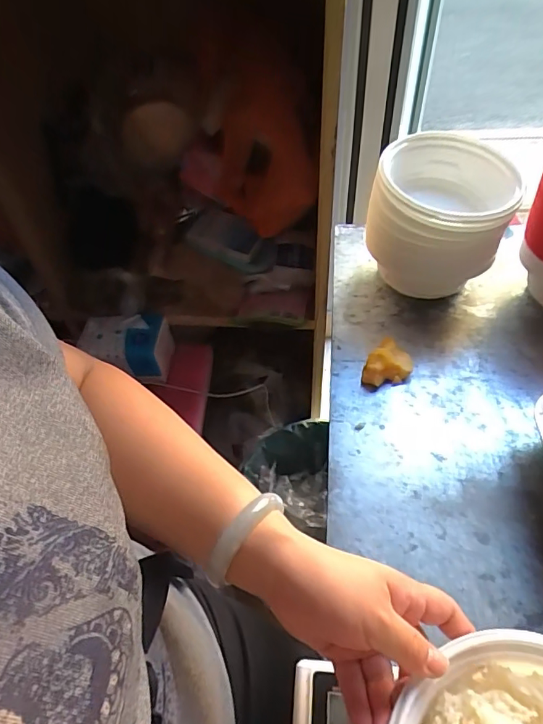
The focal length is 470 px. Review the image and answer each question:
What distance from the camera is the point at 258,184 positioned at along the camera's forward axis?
0.679 meters

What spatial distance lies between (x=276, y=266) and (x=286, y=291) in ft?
0.125

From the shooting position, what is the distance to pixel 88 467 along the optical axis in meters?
0.222

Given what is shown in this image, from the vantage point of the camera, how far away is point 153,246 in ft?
2.380

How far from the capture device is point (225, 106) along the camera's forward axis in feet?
2.133

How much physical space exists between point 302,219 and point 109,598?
569 millimetres

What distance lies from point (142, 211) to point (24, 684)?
643mm

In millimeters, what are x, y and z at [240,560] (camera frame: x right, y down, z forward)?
(-19, 125, 295)

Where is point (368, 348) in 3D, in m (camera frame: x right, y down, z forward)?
(0.120, -0.017, 0.586)

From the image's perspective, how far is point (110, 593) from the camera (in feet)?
0.679

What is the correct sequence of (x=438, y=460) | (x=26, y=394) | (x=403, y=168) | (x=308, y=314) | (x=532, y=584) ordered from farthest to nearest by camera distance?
(x=308, y=314) → (x=403, y=168) → (x=438, y=460) → (x=532, y=584) → (x=26, y=394)

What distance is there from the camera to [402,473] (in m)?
0.474

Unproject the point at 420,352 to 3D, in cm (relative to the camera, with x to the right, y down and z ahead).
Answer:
(18.4, -1.2, 58.1)

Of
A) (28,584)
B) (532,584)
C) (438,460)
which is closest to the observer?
(28,584)

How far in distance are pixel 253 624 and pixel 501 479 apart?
284 millimetres

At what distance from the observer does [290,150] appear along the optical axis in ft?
1.880

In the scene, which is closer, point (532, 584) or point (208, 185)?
point (532, 584)

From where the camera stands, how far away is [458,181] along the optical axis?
61.6cm

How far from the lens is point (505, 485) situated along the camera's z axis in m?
0.460

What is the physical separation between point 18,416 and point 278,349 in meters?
0.741

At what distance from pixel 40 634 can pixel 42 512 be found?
0.045 m

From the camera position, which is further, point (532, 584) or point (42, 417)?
point (532, 584)

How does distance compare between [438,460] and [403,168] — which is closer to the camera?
[438,460]
